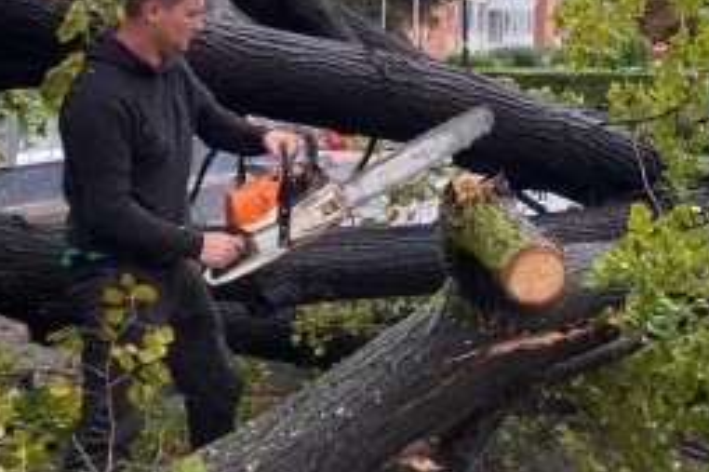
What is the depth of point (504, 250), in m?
3.064
